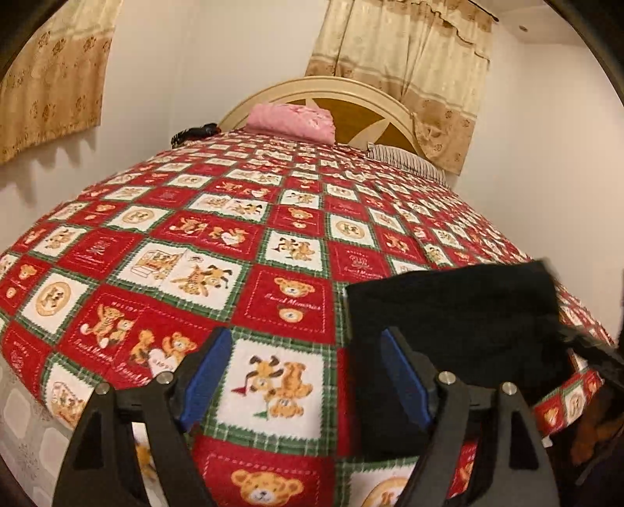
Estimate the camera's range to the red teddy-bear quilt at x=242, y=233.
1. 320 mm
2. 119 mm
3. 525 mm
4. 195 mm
1. 320 mm
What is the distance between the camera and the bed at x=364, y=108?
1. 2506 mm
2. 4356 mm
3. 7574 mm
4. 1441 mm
4. 1441 mm
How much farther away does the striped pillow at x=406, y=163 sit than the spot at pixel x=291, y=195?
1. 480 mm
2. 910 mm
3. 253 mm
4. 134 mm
2. 910 mm
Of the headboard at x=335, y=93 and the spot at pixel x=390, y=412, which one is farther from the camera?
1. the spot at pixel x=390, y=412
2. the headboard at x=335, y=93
2. the headboard at x=335, y=93
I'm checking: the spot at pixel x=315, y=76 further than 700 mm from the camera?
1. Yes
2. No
1. Yes
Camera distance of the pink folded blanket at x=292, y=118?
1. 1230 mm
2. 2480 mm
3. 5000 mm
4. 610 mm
1. 1230 mm
